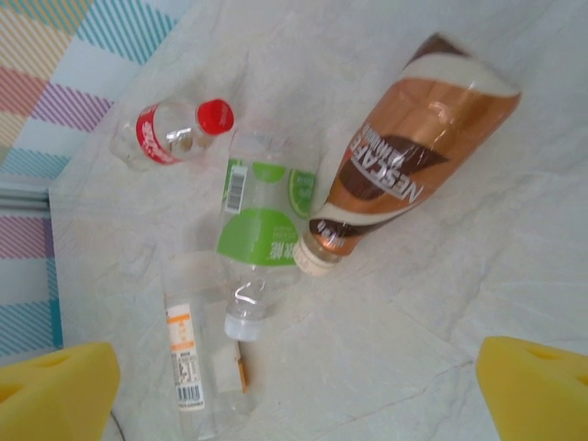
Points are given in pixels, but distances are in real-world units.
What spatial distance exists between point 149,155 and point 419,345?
29.6 cm

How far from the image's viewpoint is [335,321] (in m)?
0.271

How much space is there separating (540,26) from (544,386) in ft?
0.686

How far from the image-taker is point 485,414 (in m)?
0.205

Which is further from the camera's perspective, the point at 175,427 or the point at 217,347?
the point at 175,427

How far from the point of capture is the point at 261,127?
330mm

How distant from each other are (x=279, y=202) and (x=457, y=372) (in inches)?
6.08

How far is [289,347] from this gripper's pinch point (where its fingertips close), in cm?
21.5

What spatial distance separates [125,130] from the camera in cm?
37.4

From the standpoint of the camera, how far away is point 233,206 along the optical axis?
0.262 meters

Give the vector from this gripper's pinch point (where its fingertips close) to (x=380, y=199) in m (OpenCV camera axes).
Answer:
(0.050, -0.047, 0.110)

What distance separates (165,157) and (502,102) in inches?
11.35

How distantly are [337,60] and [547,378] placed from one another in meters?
0.264

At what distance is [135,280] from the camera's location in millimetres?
461

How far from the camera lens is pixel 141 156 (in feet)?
1.211

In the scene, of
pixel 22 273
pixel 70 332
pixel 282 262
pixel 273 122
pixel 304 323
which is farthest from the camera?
pixel 22 273

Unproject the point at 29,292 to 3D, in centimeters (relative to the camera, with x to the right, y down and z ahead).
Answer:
(-48.9, 13.4, 67.3)

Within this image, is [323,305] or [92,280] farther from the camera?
[92,280]

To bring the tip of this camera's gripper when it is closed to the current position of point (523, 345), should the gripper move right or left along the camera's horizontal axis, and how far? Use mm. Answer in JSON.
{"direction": "right", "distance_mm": 52}

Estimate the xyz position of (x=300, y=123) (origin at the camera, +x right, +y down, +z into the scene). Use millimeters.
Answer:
(9, -82, 301)

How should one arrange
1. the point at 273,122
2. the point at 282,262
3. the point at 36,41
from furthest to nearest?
the point at 36,41 → the point at 273,122 → the point at 282,262

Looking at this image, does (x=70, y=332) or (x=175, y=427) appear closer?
(x=175, y=427)

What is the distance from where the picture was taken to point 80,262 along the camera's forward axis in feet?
1.882

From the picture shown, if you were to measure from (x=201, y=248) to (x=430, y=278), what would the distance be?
234 mm

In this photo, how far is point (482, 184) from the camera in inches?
8.34

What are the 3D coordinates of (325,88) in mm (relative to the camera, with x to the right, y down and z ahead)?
(29, -106, 287)

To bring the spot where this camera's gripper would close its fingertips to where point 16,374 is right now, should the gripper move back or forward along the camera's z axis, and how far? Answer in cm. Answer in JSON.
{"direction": "back", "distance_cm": 2.0}
